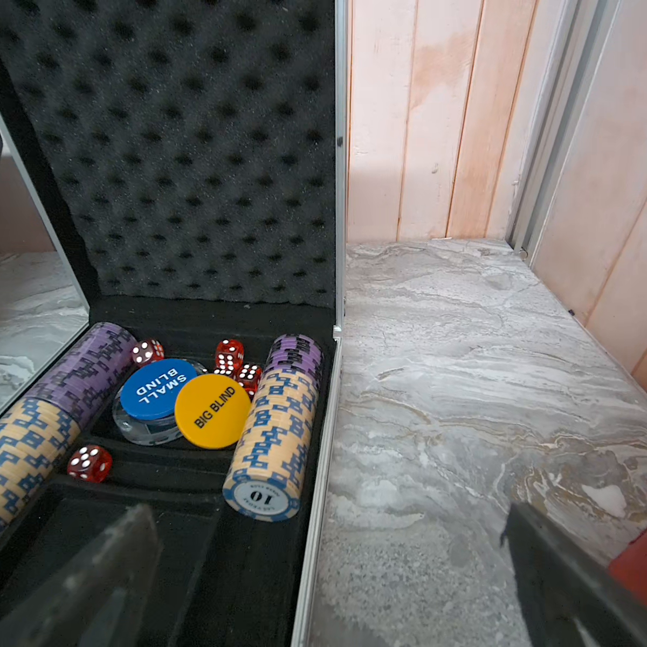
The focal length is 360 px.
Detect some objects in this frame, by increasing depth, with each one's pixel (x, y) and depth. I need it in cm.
- yellow poker chip: [277, 436], 19.4 cm
- yellow poker chip: [259, 419], 20.3 cm
- red die: [92, 463], 20.7 cm
- yellow poker chip: [279, 382], 22.3 cm
- yellow poker chip: [212, 410], 23.5 cm
- purple poker chip: [90, 373], 23.7 cm
- purple poker chip: [300, 342], 25.5 cm
- red die: [249, 376], 25.8 cm
- red die: [229, 353], 25.9 cm
- red die: [148, 351], 26.0 cm

